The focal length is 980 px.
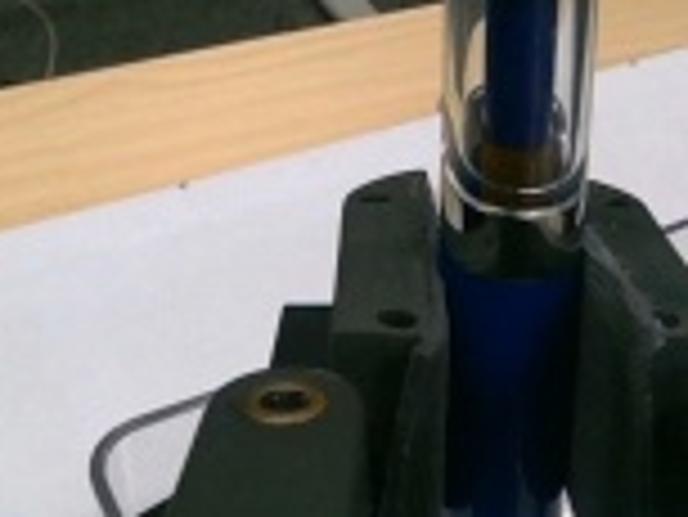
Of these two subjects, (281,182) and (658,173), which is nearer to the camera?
(281,182)

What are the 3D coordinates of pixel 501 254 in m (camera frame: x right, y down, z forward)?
(0.015, 0.000, 0.093)

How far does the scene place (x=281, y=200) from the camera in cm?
32.4

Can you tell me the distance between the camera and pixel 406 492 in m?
0.083

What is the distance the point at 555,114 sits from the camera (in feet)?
0.298

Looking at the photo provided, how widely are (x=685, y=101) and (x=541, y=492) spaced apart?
327mm

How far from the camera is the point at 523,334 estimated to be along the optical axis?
9.3cm

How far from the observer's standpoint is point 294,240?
0.311 meters

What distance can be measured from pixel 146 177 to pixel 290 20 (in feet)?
4.166

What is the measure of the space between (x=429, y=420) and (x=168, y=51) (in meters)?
1.461

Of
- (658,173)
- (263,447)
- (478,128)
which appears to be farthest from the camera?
(658,173)

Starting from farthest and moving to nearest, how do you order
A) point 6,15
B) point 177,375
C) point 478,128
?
point 6,15
point 177,375
point 478,128

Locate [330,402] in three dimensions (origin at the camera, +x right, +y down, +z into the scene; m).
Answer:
(-0.001, 0.011, 0.075)

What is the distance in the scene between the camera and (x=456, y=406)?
0.319 ft

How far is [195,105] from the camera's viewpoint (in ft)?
1.271

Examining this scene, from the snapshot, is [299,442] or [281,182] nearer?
[299,442]

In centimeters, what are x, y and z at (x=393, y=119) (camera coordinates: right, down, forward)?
(2.1, -5.6, 39.4)

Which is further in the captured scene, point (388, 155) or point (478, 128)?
point (388, 155)

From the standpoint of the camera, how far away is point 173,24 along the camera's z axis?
1535mm

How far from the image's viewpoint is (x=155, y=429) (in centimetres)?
25.8

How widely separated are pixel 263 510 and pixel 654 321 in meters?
0.038
